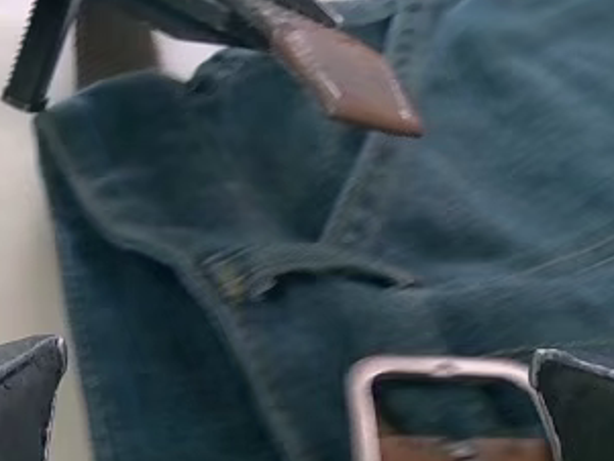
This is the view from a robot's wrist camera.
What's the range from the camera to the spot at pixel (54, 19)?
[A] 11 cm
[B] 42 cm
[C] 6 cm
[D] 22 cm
[D] 22 cm
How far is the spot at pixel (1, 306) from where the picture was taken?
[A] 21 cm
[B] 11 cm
[A] 21 cm
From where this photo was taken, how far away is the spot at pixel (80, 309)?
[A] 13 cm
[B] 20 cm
[B] 20 cm
